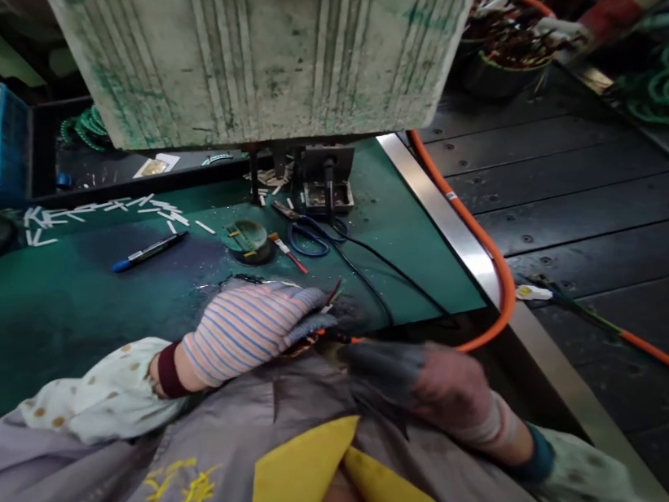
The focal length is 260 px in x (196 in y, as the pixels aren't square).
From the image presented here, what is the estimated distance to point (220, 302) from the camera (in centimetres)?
20.8

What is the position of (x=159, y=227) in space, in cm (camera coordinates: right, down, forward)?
(-28.6, -5.2, 37.5)

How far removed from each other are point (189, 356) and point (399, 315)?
29.0 cm

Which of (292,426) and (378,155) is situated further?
(378,155)

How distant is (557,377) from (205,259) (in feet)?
1.701

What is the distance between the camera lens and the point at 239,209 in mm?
414

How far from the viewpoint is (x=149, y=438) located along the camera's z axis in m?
0.200

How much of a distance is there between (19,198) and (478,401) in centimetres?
65.3

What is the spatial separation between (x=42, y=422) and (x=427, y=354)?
1.138 ft

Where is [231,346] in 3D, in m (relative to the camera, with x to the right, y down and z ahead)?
(-0.082, 0.101, 0.185)

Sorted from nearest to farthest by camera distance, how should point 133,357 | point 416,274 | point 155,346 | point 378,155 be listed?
point 133,357, point 155,346, point 416,274, point 378,155

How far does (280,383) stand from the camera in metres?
0.284

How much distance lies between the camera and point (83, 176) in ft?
1.271

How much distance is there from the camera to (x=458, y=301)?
16.20 inches

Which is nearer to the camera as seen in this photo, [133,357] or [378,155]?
[133,357]

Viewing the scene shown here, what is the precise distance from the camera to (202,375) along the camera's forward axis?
0.585ft

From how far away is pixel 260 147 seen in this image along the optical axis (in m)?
0.310

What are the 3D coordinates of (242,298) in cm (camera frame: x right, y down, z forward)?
(-7.9, 5.4, 20.5)

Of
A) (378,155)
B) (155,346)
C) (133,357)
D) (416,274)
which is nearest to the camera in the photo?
(133,357)

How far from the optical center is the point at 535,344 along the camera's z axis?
0.407 metres

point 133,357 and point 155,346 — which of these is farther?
point 155,346

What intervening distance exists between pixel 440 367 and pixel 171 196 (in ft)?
1.548

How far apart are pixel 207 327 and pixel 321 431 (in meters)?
0.131
